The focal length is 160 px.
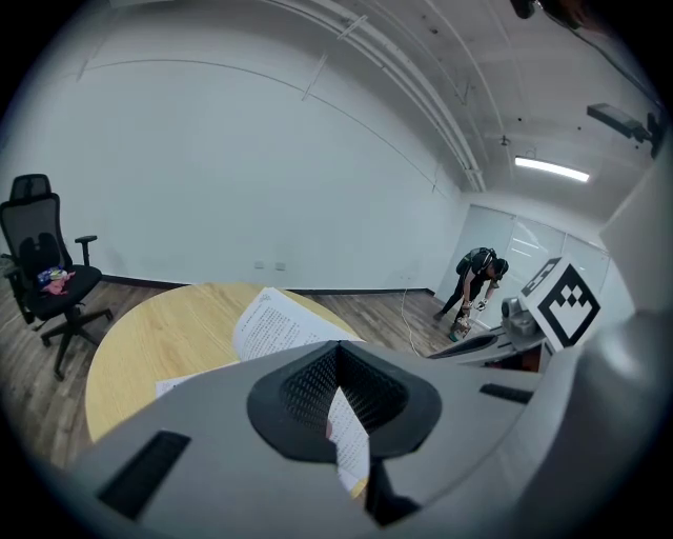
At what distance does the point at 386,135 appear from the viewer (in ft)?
5.348

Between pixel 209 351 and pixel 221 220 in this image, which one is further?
pixel 221 220

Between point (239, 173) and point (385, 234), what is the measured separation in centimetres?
193.6

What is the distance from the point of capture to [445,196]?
2.747 meters

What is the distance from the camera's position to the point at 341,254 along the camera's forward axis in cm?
198.8

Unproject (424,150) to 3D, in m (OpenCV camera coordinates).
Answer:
(1.409, -1.875, 2.029)

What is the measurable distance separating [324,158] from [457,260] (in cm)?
360.2

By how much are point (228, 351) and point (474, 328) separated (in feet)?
12.368

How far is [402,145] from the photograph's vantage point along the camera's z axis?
1.802 m

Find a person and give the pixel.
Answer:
[477,279]

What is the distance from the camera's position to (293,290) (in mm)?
1831

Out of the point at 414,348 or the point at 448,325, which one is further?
the point at 448,325

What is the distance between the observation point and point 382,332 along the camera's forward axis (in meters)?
1.648

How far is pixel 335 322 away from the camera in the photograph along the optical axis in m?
0.450

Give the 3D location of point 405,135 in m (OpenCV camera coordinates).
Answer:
(0.968, -1.851, 1.762)

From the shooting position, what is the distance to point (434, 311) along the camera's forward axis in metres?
2.648

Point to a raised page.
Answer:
[274,321]

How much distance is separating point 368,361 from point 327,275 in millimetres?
1943

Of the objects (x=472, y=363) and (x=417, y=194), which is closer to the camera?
(x=472, y=363)
